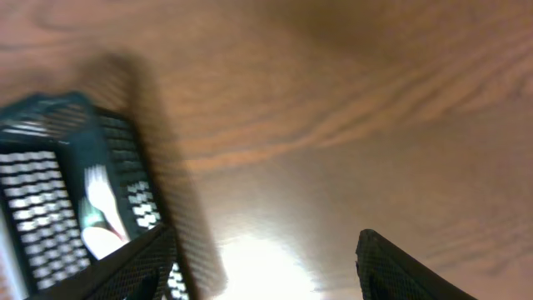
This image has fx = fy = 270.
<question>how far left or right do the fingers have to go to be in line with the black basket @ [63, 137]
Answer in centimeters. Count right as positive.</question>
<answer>-24.7</answer>
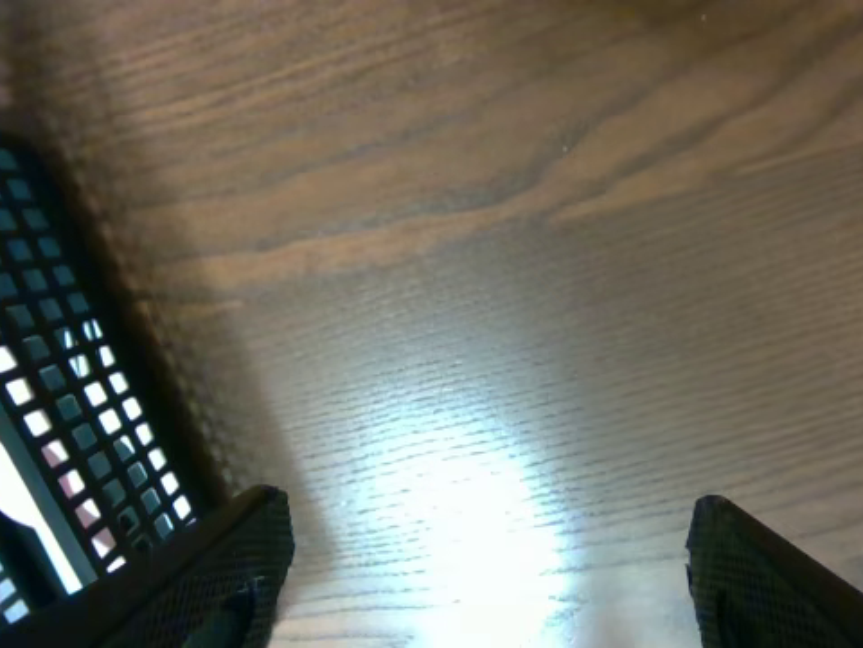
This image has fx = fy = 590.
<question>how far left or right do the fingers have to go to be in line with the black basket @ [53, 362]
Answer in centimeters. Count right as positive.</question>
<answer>-16.3</answer>
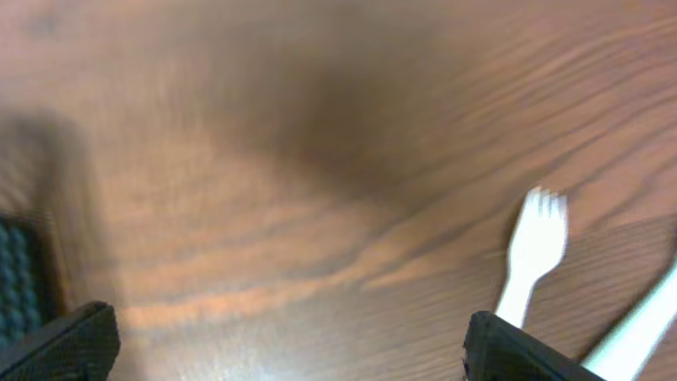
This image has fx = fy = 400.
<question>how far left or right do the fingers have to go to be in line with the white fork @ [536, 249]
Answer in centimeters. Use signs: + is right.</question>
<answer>+15.0</answer>
